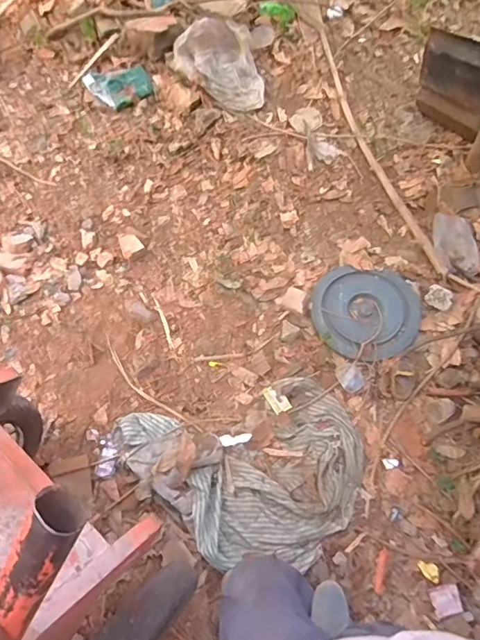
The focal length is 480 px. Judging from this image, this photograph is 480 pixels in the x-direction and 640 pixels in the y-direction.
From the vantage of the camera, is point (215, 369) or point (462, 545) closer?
point (462, 545)

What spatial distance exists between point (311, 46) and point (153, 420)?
1800 mm

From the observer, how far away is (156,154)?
1.94 metres

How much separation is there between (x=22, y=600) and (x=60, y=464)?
117.0 cm

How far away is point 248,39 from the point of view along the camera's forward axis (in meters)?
2.06

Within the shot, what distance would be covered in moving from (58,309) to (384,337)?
1124 millimetres

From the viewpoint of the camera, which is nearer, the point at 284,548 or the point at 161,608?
the point at 161,608

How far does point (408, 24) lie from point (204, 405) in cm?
205.8

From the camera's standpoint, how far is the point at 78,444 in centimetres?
147.7

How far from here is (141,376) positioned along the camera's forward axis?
5.178ft

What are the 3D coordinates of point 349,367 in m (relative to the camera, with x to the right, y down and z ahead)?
(0.359, 0.156, 1.563)

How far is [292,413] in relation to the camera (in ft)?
4.93

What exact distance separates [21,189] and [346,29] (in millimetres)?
1617

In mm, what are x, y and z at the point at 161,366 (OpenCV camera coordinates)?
(-261, 155, 1592)

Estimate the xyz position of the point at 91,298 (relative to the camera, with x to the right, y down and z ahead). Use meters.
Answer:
(-0.527, -0.075, 1.683)

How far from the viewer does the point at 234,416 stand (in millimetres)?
1513

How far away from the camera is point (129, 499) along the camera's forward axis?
1413 mm

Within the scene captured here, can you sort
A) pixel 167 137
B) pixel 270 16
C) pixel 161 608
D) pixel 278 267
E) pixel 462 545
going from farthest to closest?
pixel 270 16 > pixel 167 137 > pixel 278 267 > pixel 462 545 > pixel 161 608

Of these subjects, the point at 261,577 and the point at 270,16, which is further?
the point at 270,16

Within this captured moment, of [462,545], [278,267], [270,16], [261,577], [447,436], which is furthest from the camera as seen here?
[270,16]

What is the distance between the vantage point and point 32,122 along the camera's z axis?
1.98m

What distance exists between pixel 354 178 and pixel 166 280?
85.4cm

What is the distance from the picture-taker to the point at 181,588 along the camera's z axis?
3.247 ft
